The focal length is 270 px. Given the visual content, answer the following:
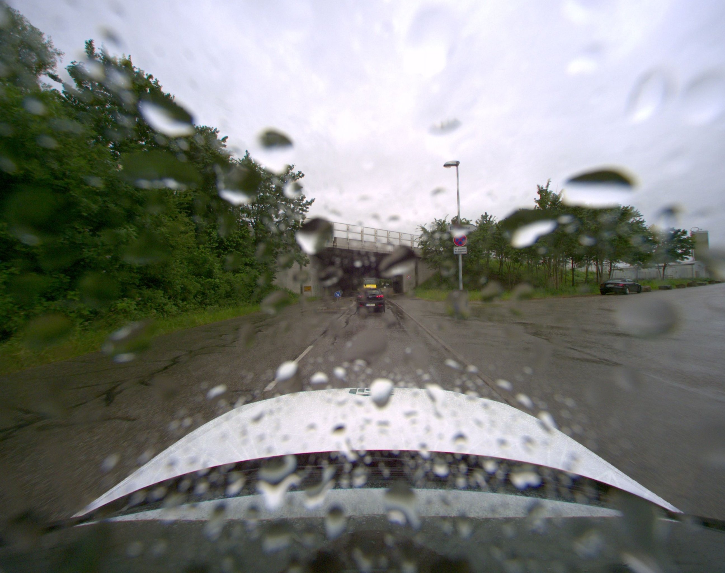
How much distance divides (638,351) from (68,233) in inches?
577

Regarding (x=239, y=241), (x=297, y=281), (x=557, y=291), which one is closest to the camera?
(x=239, y=241)

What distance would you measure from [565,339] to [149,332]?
494 inches

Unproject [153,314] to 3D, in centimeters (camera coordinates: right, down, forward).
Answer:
(-801, 108, 1017)

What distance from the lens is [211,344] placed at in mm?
7558

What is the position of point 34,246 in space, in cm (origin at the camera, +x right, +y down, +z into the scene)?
(-843, -97, 687)

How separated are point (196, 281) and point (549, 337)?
1531 centimetres

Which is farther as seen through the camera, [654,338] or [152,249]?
[152,249]

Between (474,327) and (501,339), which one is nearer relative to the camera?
(501,339)

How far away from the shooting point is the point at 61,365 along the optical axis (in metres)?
5.70

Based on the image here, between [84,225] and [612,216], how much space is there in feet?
134

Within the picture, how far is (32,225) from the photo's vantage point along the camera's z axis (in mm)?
7487

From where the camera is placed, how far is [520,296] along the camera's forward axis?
23.4 m

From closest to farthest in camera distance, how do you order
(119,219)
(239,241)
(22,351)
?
(22,351), (119,219), (239,241)

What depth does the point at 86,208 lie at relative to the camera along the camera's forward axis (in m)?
7.40

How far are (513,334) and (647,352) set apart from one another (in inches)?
110

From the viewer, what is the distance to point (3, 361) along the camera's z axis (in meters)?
5.22

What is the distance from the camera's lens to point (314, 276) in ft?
137

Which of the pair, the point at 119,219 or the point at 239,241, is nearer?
the point at 119,219

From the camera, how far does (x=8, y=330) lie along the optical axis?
646 centimetres

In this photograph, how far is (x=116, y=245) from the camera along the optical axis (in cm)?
821

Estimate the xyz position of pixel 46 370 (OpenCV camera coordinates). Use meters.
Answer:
(-6.70, 1.76, 5.67)

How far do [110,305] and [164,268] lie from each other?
12.5 feet
